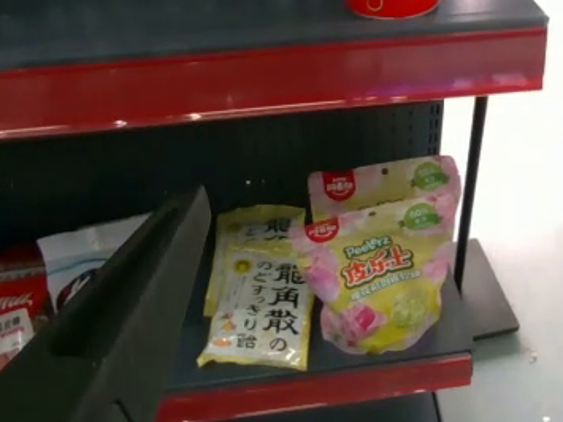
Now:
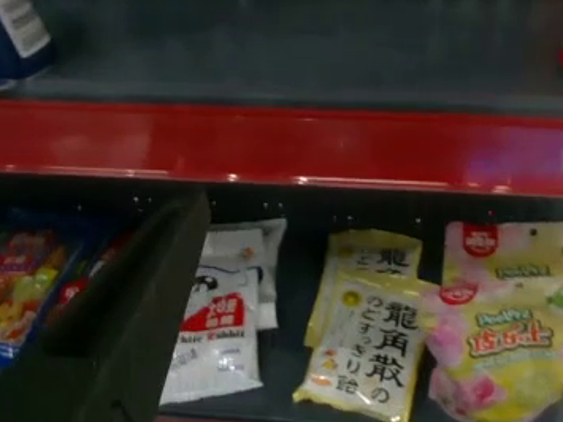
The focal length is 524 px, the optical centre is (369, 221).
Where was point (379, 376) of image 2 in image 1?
[275, 328]
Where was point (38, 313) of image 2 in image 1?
out of view
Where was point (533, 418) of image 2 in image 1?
[416, 338]
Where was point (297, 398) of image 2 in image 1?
[201, 363]
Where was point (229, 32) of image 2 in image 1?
[61, 8]
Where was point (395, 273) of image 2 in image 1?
[282, 238]
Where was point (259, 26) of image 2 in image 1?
[90, 1]
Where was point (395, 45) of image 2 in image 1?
[211, 4]
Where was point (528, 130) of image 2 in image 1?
[317, 54]
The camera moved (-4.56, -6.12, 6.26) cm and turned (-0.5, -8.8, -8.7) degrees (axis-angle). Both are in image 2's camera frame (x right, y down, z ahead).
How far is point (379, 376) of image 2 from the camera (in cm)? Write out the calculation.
In image 1: (275, 328)
Lens distortion: small
Corrected for the turn = (275, 328) rotated by (0.5, 8.8, 8.7) degrees = (342, 312)
Parallax in y = 312 - 376 = -64 px
Pixels from centre = 312 - 221 = 91 px
Depth = (focal length * move down - pixels from centre * move ahead) / parallax = (524 * (-6.12) - 91 * 6.26) / (-64) = (-3206.88 - 569.66) / (-64) = -3776.54 / (-64) = 59.0 cm
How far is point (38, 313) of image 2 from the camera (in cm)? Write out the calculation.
In image 1: out of view, so can't triangulate
Depth ≈ 66.2 cm
